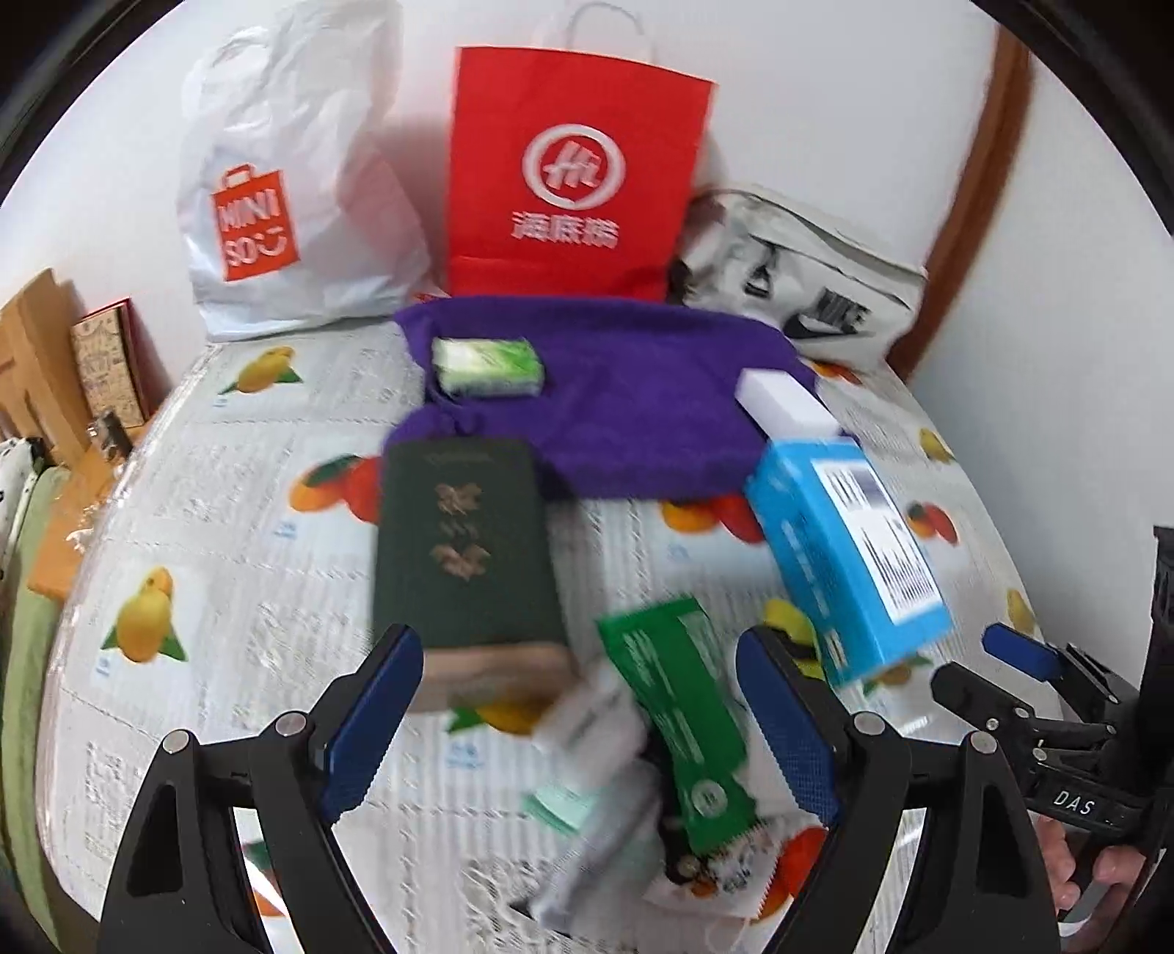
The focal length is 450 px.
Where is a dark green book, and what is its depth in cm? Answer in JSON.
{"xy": [463, 544], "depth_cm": 18.3}
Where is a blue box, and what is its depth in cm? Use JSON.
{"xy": [844, 551], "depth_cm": 22.4}
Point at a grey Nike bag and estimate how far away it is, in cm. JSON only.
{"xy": [808, 287], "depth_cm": 40.5}
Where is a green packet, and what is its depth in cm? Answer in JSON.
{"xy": [679, 705], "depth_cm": 18.6}
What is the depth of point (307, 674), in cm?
18.8
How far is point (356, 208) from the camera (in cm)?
27.1
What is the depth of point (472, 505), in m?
0.196
